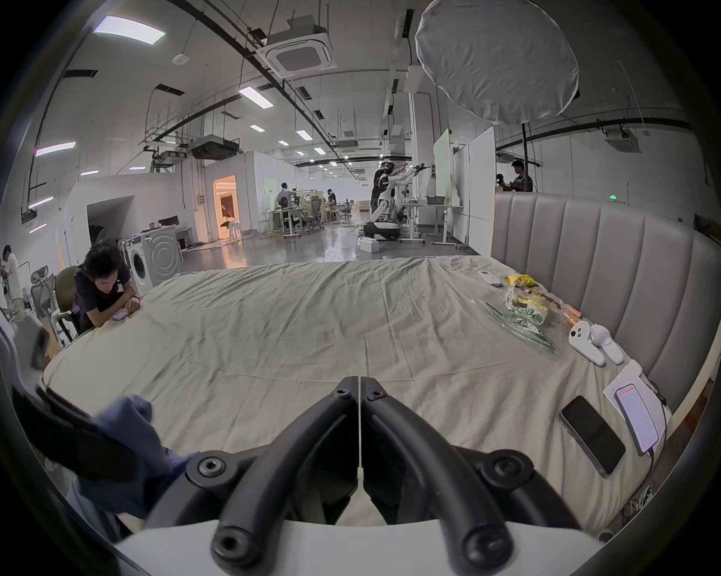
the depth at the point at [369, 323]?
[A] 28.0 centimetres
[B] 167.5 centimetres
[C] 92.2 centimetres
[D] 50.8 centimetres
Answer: [D] 50.8 centimetres
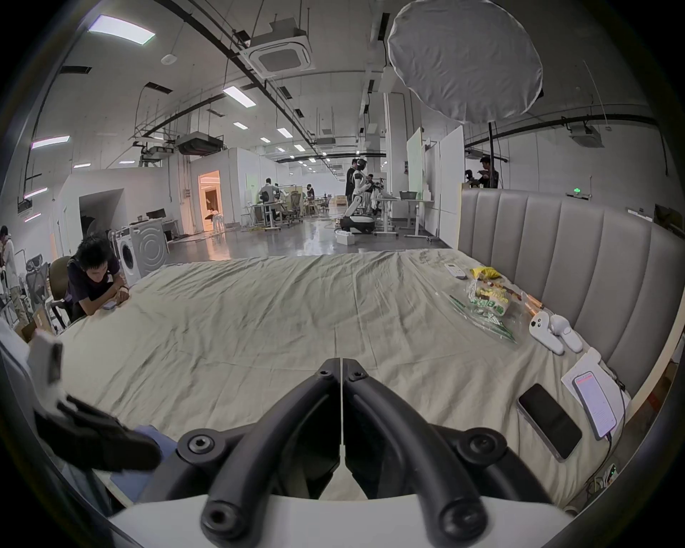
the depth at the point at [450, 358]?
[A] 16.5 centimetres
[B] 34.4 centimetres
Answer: [B] 34.4 centimetres
